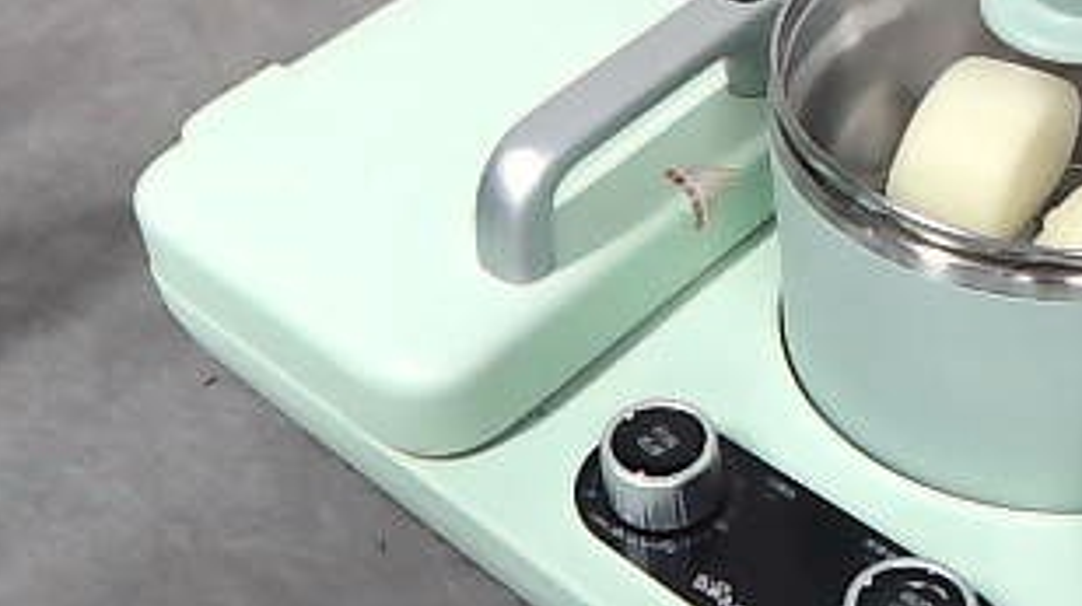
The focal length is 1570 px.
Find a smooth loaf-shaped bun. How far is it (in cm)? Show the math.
Pixel: (978, 162)
Edges: (910, 119), (1063, 170)
Size in pixels = √((1063 - 910)² + (170 - 119)²) = 161 px
Actual size ≈ 4.3 cm
Distance = focal length × actual size / size in pixels = 1570 × 4.3 / 161 = 41.9 cm
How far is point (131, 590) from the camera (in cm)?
51.4
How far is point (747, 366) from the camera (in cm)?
47.4
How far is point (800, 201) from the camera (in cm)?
40.6
